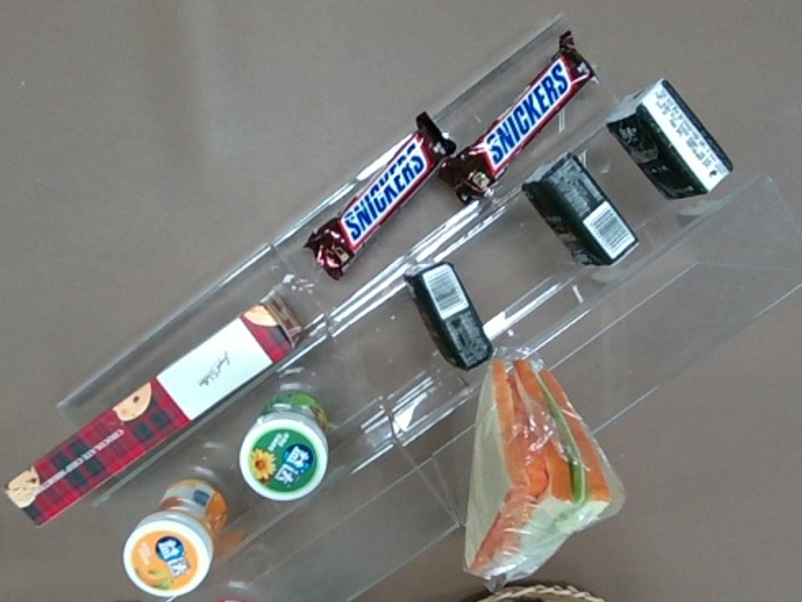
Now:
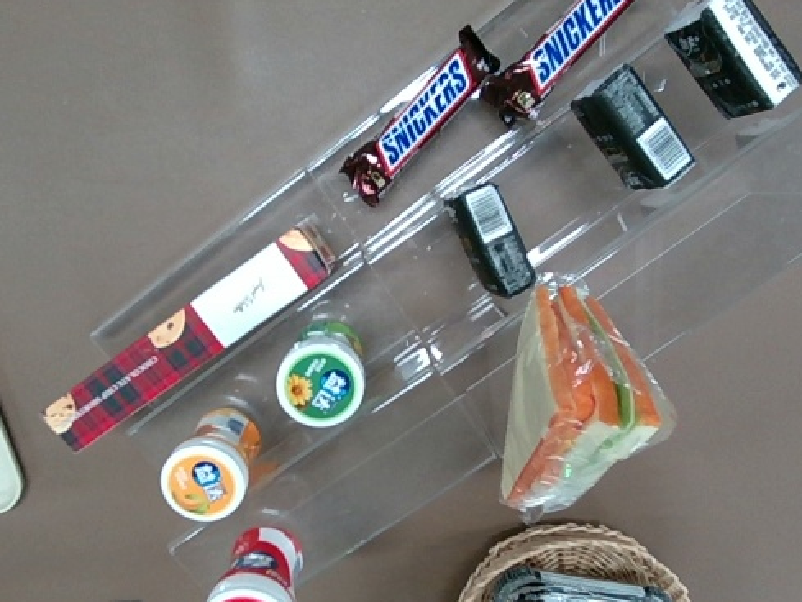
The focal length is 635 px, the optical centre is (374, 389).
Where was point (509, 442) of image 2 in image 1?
[470, 511]
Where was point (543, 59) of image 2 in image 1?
[496, 143]
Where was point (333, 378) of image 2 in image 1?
[296, 452]
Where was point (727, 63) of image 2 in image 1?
[663, 152]
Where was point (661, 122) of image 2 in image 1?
[605, 205]
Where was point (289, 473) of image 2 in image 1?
[256, 543]
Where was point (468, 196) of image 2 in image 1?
[425, 274]
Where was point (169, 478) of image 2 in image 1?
[132, 553]
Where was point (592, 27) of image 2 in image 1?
[541, 114]
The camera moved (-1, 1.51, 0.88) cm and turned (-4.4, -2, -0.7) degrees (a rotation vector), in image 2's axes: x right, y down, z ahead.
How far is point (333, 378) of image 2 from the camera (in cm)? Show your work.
Match in image 1: (296, 452)
Lens distortion: small
Without the rotation = (296, 452) rotated by (4.4, 2, 0.7) degrees = (318, 402)
Disparity in y = 402 − 378 = 24 px
Pixels from centre = 402 − 389 = 13 px
Depth = (focal length × move down − pixels from centre × move ahead) / disparity = (635 × 1.51 − 13 × 0.88) / 24 = (958.85 − 11.44) / 24 = 947.41 / 24 = 39.5 cm
